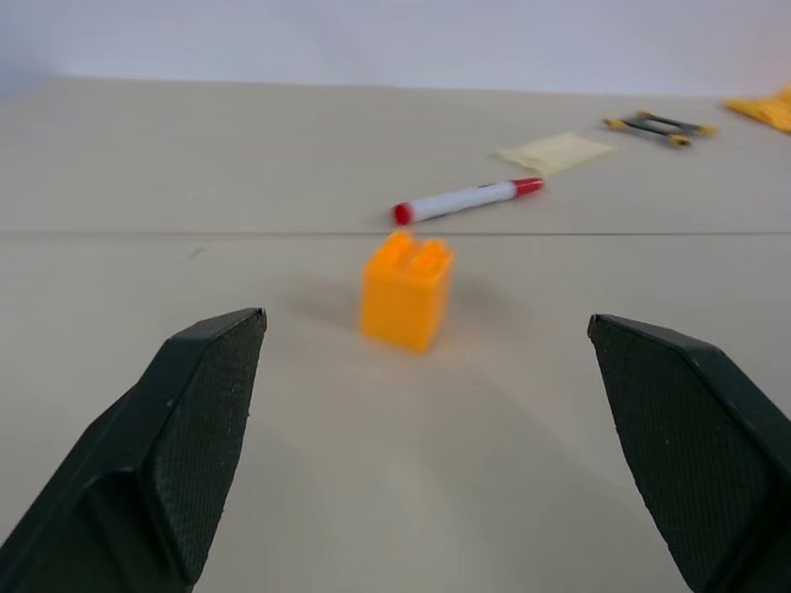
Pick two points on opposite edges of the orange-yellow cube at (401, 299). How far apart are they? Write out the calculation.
Physical span ≈ 4.8 cm
Edges: (391, 344), (416, 238)
Span in the image = √((416 − 391)² + (344 − 238)²) = 109 px
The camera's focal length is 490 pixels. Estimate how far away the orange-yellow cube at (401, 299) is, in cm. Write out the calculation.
Depth = focal length × physical span ÷ span in the image = 490 × 4.8 ÷ 109 = 21.6 cm
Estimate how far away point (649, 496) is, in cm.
7.9
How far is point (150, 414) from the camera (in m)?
0.062
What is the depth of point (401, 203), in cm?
30.3
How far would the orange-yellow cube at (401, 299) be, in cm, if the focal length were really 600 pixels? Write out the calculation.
Depth = focal length × physical span ÷ span in the image = 600 × 4.8 ÷ 109 = 26.4 cm
